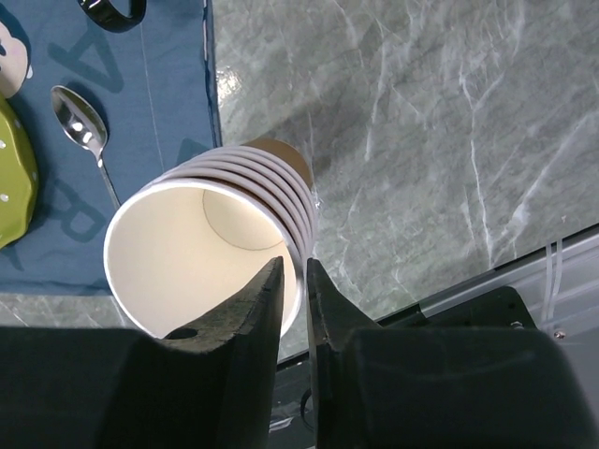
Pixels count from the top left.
Q: Moving the spoon at pixel (81,123) the greatest distance sideways to touch a side border, which border, left or right, would it touch?
A: right
Q: To drag the spoon at pixel (81,123) away from the centre of the photo, which way should it be pulled, left or right?
A: left
Q: Suppose the image is mirrored so that its left and right trade places. Is the yellow-green dotted plate at pixel (17,161) then on the right or left side?
A: right
